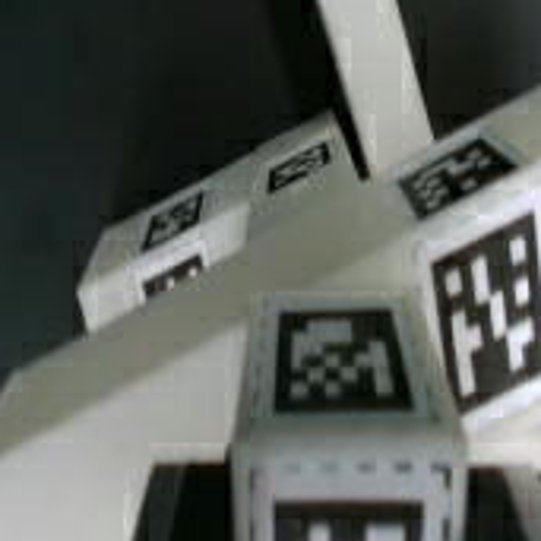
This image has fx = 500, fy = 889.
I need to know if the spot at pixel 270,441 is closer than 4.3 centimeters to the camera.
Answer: no
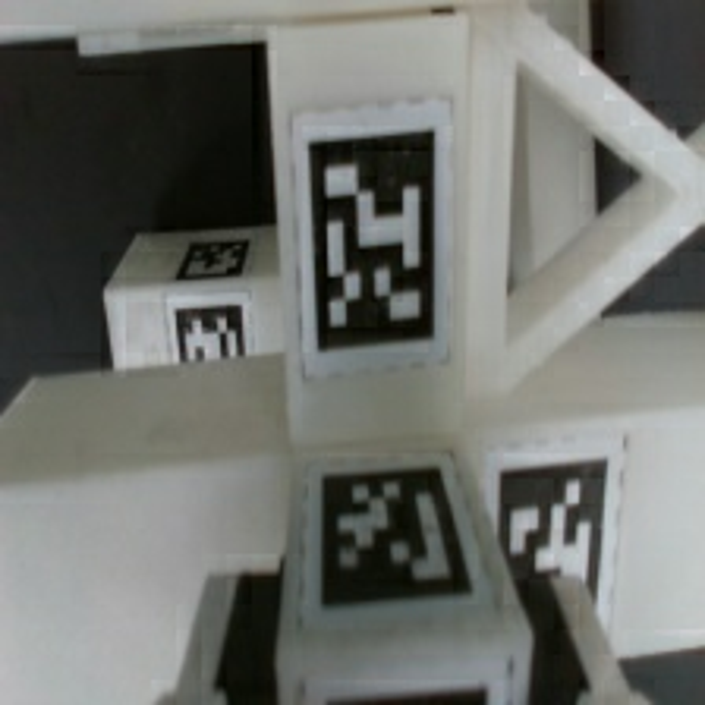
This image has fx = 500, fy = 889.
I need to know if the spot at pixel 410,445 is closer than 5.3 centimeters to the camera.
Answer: no
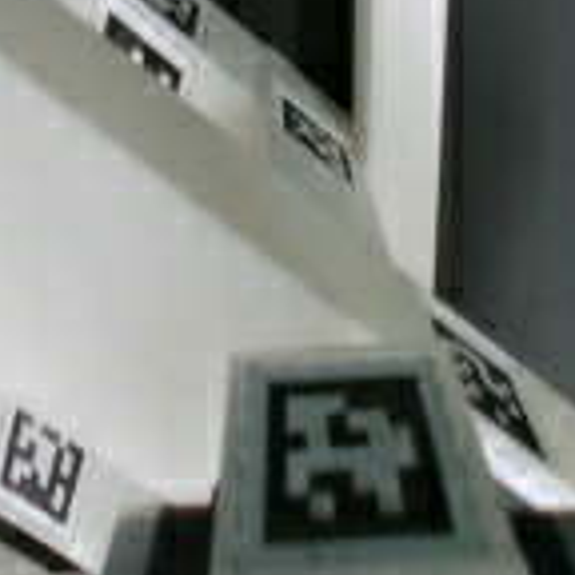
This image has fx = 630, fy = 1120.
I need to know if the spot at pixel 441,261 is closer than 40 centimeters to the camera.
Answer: yes
